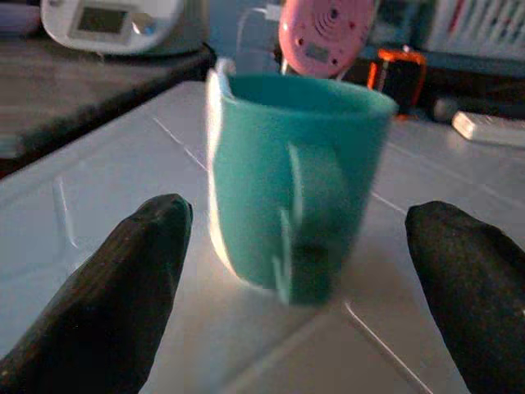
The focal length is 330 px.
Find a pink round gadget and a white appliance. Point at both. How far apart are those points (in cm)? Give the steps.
Pink round gadget: pixel (323, 33), depth ≈ 46.7 cm
White appliance: pixel (102, 26), depth ≈ 61.6 cm
Difference across the image ≈ 39.0 cm
Depth difference = 61.6 - 46.7 = 14.9 cm
Total distance = √(difference across the image² + depth difference²) = √(39.0² + 14.9²) = 41.7 cm
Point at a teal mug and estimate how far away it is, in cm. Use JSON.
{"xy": [296, 141], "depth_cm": 10.5}
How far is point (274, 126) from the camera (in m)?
0.105
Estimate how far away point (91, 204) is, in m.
0.220
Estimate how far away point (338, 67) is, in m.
0.493
